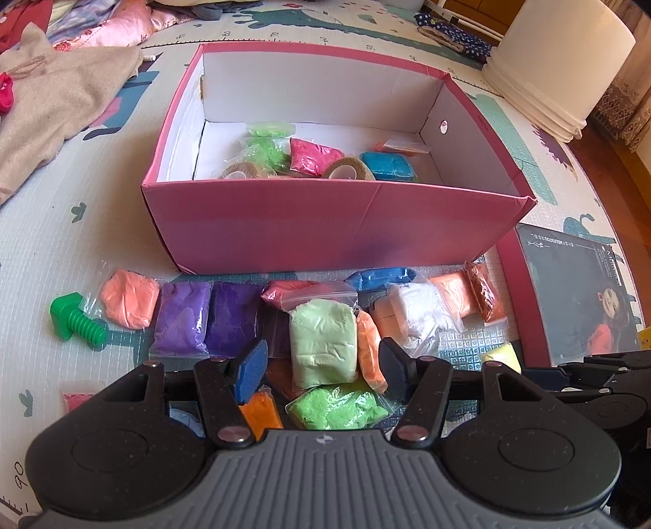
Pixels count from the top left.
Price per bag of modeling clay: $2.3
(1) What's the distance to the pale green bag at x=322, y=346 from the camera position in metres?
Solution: ~0.188 m.
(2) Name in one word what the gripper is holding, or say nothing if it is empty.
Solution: Nothing
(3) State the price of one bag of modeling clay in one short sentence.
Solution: One bag of modeling clay costs $2.3.
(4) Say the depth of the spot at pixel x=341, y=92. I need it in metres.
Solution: ~0.306 m.
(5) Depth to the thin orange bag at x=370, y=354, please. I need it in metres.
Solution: ~0.189 m.
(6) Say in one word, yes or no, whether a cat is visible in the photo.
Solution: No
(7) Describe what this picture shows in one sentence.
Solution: A black gripper faces an open pink box on a patterned play mat, with colorful small bags in and in front of the box and clothes lying nearby.
